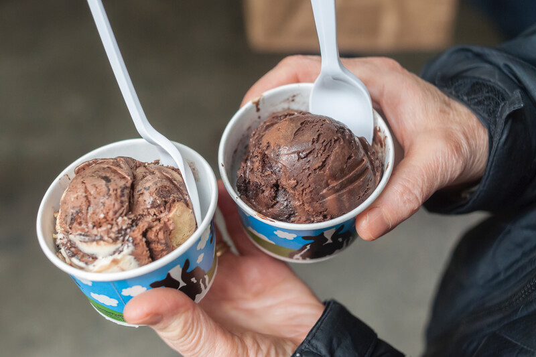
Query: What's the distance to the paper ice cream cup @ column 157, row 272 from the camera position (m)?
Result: 0.324 m
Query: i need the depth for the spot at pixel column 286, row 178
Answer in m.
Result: 0.356 m
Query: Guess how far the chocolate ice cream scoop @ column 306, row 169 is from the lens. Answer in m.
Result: 0.352 m
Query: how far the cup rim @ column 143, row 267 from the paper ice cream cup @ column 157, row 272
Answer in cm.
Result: 1.0 cm
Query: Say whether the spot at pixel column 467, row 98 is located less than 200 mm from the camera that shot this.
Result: No
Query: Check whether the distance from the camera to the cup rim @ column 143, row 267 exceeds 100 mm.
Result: Yes
